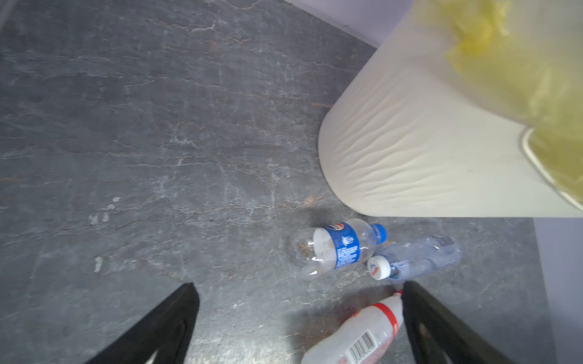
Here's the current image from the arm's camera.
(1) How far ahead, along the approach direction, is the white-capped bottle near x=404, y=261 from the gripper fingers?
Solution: about 167 mm
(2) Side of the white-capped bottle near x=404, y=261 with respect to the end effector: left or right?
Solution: right
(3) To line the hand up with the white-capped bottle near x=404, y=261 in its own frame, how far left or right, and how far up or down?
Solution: 171 mm to the right and 160 mm down
